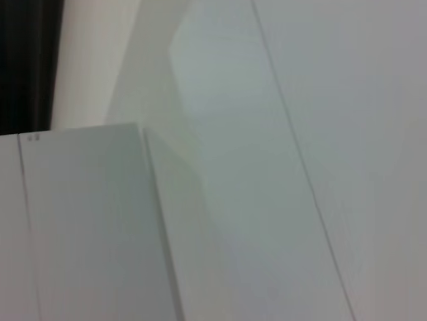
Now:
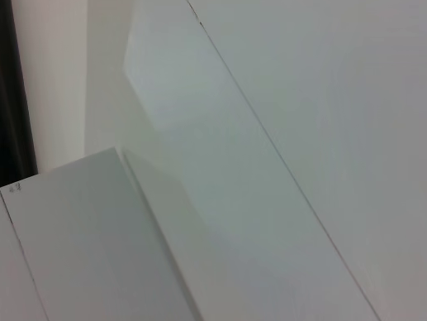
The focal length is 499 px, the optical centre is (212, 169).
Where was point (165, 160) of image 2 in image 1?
[185, 146]
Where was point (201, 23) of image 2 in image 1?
[259, 24]
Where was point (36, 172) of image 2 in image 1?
[48, 129]
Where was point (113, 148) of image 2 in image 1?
[135, 123]
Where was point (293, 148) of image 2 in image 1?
[318, 160]
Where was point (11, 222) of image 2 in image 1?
[21, 168]
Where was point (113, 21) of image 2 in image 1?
[169, 2]
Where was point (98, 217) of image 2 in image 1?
[105, 185]
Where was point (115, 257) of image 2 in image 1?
[111, 226]
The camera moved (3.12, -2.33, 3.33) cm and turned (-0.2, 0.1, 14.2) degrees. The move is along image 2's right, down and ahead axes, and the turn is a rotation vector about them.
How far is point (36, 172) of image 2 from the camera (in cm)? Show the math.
Same point in image 1: (48, 129)
Lens distortion: small
Corrected for the turn = (48, 129) rotated by (0.2, -0.1, -14.2) degrees = (42, 169)
Parallax in x = 42 − 36 = 6 px, too small to triangulate
Depth by eye ≈ 392.4 cm
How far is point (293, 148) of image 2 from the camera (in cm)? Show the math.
Same point in image 1: (318, 160)
Lens distortion: small
Corrected for the turn = (318, 160) rotated by (0.2, -0.1, -14.2) degrees = (311, 133)
Parallax in x = 311 − 293 = 18 px
Pixels from centre = 311 − 212 = 99 px
Depth = (focal length × move right − pixels from centre × move ahead) / parallax = (499 × 3.12 − 99 × 3.33) / 18 = (1556.88 − 329.67) / 18 = 1227.21 / 18 = 68.2 cm
